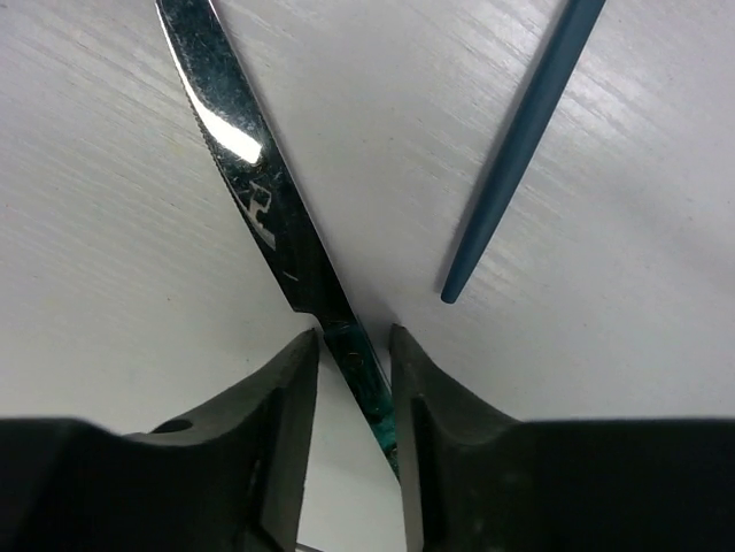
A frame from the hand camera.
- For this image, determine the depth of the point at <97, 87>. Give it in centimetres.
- I'd estimate 11.2 centimeters.
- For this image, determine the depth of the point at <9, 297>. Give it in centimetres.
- I'd estimate 14.3 centimeters.
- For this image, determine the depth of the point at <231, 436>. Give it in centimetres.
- I'd estimate 6.6 centimeters.
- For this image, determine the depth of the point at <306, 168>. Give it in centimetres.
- I'd estimate 12.1 centimeters.
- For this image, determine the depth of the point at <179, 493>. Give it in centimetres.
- I'd estimate 4.9 centimeters.
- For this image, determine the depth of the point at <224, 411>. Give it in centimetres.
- I'd estimate 8.2 centimeters.
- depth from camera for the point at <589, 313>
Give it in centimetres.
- Its depth is about 14.0 centimeters.
